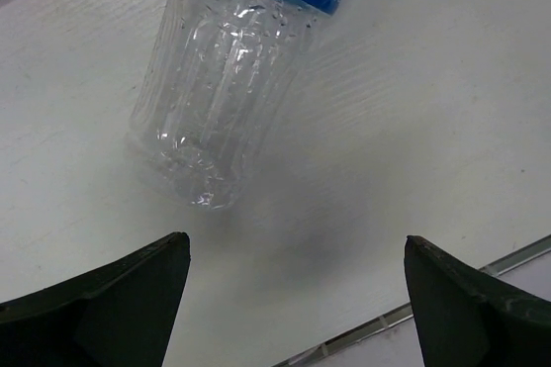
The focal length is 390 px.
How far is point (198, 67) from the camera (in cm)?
19.8
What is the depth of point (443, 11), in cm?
20.7
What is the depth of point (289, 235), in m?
0.26
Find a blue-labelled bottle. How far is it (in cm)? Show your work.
Pixel: (223, 87)
Edge pixels: (159, 32), (288, 87)
Span in pixels = sqrt((288 - 159)^2 + (87 - 32)^2) = 140 px
Physical span: about 6.9 cm
Depth = focal length * physical span / span in pixels = 390 * 6.9 / 140 = 19.2 cm
